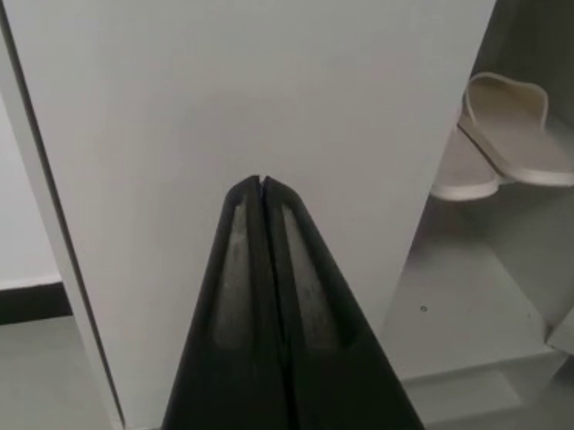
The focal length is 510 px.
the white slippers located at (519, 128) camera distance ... 20.2 in
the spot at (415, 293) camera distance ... 25.4 in
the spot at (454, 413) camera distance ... 26.9 in
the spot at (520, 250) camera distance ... 25.9 in
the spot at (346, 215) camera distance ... 13.5 in
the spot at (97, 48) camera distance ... 8.4 in
